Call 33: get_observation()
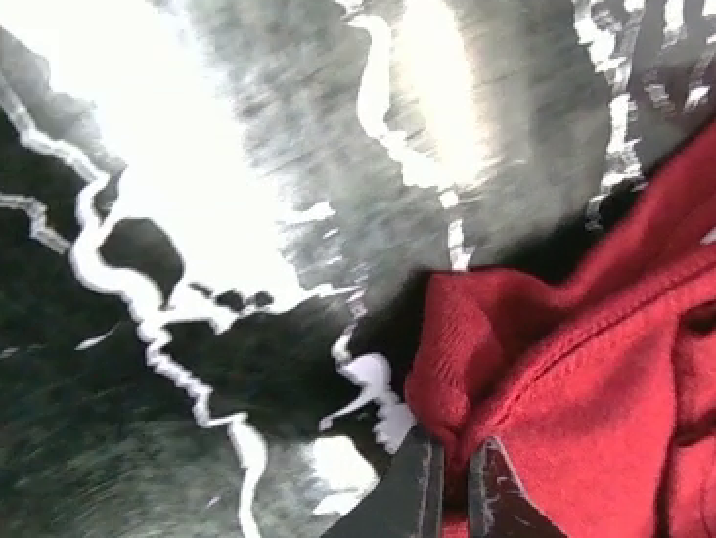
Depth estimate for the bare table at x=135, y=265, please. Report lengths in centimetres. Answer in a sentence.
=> Its depth is about 11.1 centimetres.
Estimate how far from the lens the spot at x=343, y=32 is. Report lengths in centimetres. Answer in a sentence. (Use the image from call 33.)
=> It's roughly 11.4 centimetres from the lens.
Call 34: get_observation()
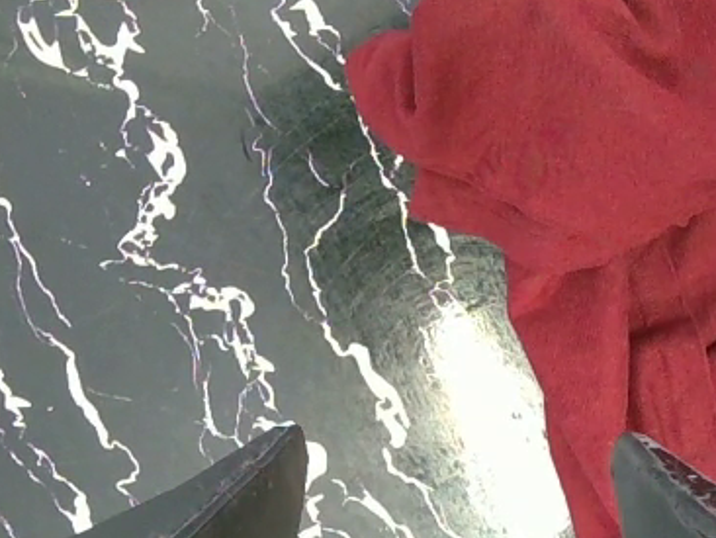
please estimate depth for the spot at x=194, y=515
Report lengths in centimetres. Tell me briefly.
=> 9.8 centimetres.
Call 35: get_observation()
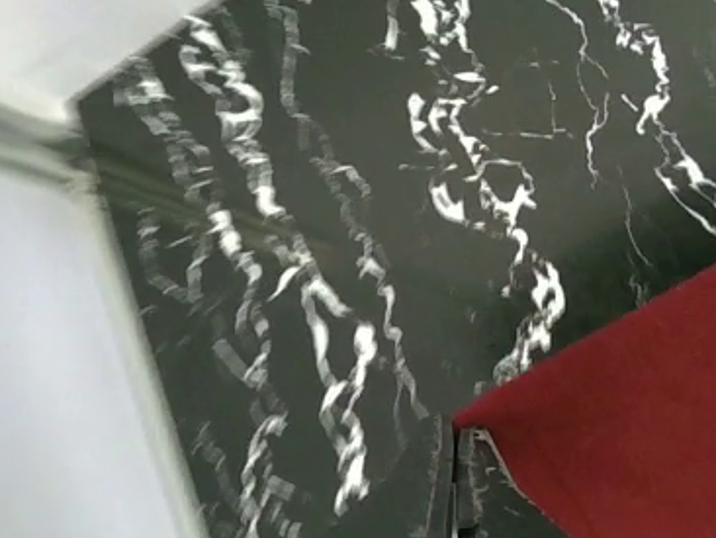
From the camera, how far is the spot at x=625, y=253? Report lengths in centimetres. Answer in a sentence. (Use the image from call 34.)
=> The camera is 29.6 centimetres from the spot at x=625, y=253.
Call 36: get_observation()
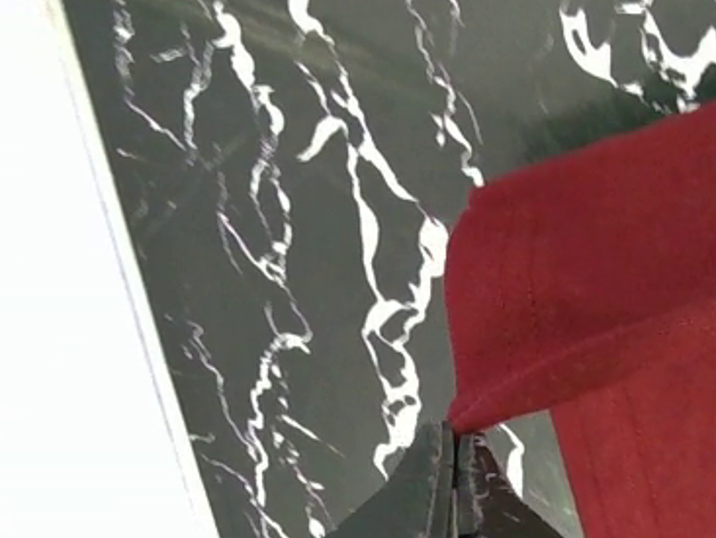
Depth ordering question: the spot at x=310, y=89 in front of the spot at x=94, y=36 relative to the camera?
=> yes
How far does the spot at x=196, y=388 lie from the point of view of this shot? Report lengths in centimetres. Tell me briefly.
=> 34.8 centimetres from the camera.
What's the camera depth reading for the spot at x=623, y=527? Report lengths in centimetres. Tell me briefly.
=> Close to 24.1 centimetres.
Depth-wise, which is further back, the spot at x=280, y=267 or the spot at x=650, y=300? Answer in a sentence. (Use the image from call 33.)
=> The spot at x=650, y=300 is further away.
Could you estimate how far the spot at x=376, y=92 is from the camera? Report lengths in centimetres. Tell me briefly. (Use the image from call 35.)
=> Maybe 44.7 centimetres.
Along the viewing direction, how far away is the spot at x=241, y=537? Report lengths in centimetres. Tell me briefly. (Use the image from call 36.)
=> Roughly 34.1 centimetres.
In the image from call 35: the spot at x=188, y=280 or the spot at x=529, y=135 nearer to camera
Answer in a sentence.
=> The nearer one is the spot at x=529, y=135.
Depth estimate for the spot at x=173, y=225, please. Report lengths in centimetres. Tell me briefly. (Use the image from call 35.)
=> 50.0 centimetres, roughly.
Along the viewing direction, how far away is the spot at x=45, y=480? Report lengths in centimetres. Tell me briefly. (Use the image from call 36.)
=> 33.8 centimetres or so.
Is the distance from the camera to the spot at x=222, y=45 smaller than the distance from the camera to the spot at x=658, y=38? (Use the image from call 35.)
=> no
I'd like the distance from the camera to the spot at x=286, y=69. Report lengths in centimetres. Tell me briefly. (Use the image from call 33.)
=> 11.2 centimetres, roughly.
